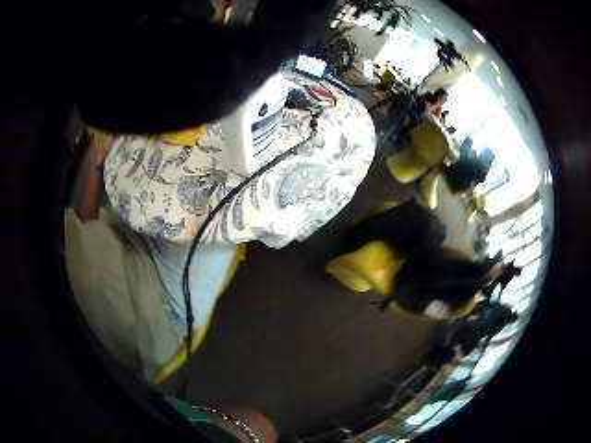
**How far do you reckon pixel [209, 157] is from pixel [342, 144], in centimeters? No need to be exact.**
Around 27 cm.

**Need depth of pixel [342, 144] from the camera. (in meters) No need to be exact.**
Pixel [342, 144] sits about 0.28 m away.

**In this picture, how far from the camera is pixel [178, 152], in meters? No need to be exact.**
Around 0.18 m.

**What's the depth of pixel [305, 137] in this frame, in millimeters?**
Its depth is about 264 mm.

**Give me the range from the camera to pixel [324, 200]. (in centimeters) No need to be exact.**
23 cm from the camera.

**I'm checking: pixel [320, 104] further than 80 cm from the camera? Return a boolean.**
False

